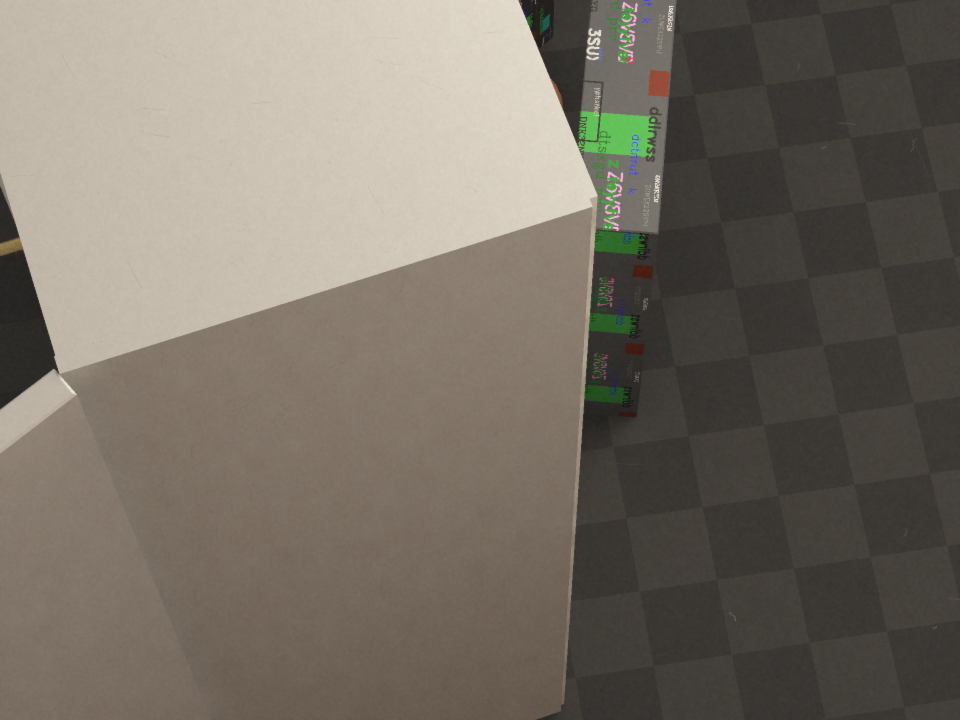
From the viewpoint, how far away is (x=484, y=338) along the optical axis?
41.07 inches

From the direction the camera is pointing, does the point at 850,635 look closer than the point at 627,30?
No

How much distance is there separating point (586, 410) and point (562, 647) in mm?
247

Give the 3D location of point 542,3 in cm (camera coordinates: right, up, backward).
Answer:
(4.3, 24.8, -176.0)

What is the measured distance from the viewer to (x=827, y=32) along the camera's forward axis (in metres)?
1.817

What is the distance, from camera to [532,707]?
62.57 inches

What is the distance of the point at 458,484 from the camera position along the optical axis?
118.7 cm

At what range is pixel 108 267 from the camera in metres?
0.958

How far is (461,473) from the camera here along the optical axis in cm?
117.5

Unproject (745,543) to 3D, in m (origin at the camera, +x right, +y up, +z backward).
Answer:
(0.175, -0.121, -1.664)

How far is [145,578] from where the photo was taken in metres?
1.129

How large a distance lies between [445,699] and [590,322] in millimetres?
249

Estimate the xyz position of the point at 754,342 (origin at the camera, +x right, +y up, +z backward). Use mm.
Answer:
(187, 12, -1721)

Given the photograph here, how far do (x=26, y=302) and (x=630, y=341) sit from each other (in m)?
0.435

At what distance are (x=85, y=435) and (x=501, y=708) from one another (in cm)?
64.6

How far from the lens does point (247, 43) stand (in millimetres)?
996

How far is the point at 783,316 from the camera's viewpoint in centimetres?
172.8

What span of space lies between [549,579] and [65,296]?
47.6 cm

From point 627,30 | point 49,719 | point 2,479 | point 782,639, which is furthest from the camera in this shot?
point 782,639

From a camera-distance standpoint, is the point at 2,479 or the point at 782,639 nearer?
the point at 2,479

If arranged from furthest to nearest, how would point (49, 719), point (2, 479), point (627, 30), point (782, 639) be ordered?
point (782, 639), point (627, 30), point (49, 719), point (2, 479)

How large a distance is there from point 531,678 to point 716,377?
287mm

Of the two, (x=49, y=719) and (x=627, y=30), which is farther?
(x=627, y=30)
